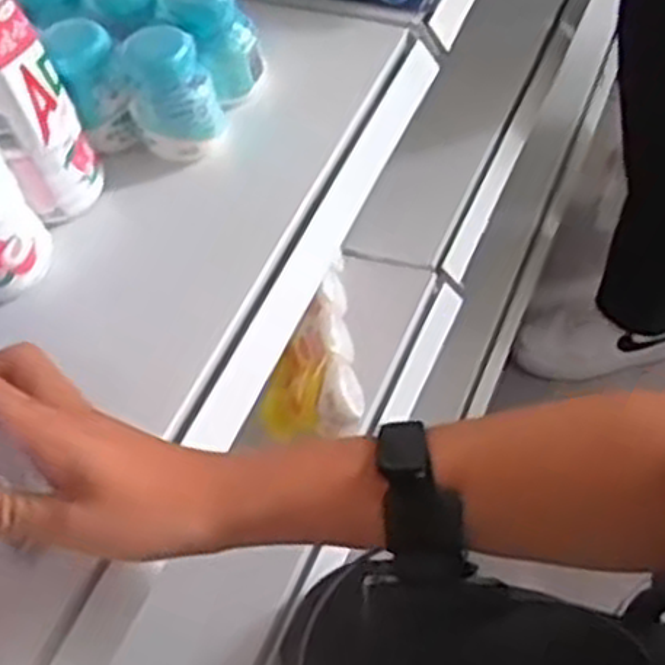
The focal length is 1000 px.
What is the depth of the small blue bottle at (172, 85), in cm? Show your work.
Edge pixels: (143, 27), (196, 161)
Actual span ≈ 9.3 cm
Span in pixels = √((196 − 143)² + (161 − 27)²) = 144 px
Distance from the camera = focal length × actual span / span in pixels = 1000 × 9.3 / 144 = 64.6 cm
